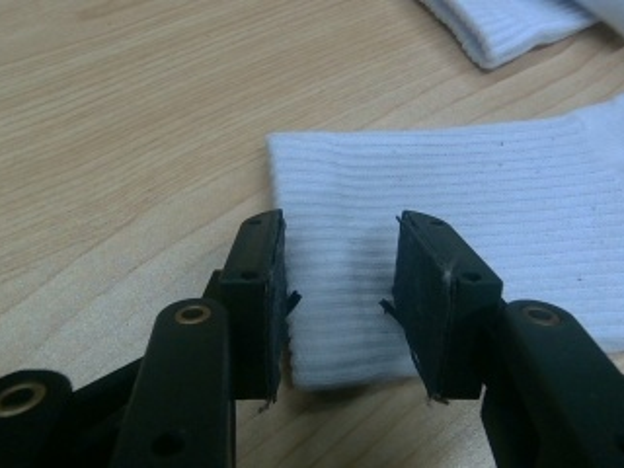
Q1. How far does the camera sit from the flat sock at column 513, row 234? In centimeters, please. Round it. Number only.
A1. 12

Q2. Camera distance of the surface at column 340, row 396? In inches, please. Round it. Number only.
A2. 4

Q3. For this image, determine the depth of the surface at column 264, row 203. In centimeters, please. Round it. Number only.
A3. 12

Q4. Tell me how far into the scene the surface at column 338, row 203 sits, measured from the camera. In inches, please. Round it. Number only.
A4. 4

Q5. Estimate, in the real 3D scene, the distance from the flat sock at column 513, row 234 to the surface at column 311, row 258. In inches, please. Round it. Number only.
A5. 2

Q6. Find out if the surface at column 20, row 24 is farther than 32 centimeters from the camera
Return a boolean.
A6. False

